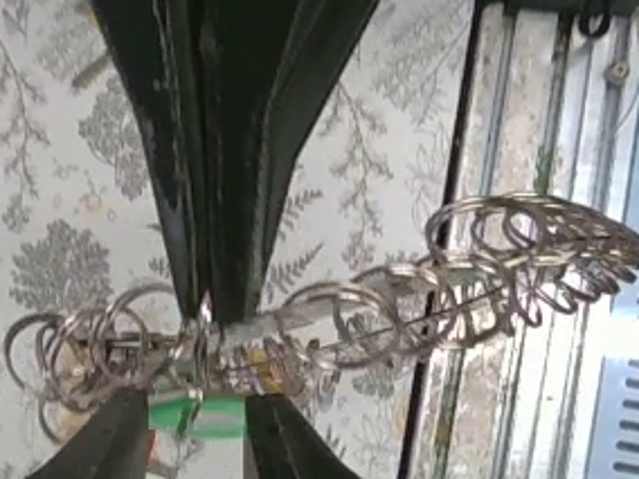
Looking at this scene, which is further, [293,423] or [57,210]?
[57,210]

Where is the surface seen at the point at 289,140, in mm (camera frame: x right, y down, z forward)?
(-6, -17, 156)

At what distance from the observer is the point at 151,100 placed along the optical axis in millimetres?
124

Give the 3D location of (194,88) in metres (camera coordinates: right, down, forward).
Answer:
(-0.018, -0.021, 0.124)

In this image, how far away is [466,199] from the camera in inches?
19.62

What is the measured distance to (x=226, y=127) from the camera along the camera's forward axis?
125 millimetres

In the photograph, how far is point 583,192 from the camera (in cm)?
49.4

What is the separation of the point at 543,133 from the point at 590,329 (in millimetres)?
110

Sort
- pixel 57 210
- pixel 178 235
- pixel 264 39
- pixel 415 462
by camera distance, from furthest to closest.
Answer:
pixel 57 210
pixel 415 462
pixel 178 235
pixel 264 39

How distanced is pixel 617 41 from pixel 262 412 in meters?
0.440

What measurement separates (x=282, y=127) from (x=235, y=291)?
3.1 cm

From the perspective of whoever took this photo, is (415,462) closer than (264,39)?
No

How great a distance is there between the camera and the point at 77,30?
523 mm

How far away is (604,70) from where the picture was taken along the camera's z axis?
1.657 ft

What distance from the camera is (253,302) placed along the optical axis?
15.1 cm

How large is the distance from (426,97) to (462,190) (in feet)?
0.185

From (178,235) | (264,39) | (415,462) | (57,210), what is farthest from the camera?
(57,210)

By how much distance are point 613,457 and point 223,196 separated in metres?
0.396

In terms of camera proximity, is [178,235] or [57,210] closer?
[178,235]

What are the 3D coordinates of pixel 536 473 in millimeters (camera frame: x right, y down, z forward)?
(114, 124, 471)

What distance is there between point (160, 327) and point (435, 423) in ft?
0.527

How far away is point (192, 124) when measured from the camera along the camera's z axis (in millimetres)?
127

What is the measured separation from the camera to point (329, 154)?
505 mm
